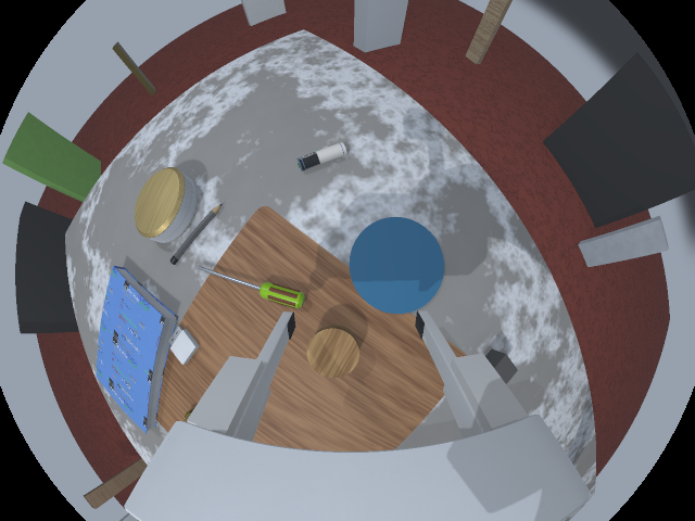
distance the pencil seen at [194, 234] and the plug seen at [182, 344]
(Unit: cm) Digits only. 11.8
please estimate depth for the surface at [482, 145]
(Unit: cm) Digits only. 119.6
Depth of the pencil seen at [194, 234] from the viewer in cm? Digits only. 20.6
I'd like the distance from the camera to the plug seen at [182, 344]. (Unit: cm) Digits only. 18.8
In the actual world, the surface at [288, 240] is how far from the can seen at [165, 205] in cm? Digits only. 14.2
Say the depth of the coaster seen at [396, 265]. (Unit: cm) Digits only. 20.4
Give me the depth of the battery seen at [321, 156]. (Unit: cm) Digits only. 21.1
